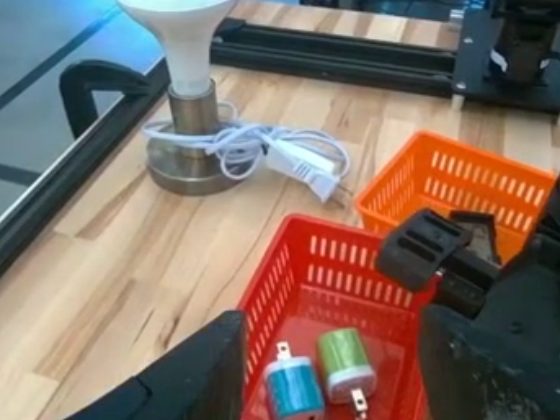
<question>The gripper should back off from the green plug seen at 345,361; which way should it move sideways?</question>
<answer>Left</answer>
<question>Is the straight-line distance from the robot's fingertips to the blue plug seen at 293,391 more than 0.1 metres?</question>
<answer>Yes</answer>
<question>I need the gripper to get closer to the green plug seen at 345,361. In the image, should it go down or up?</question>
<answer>Down</answer>
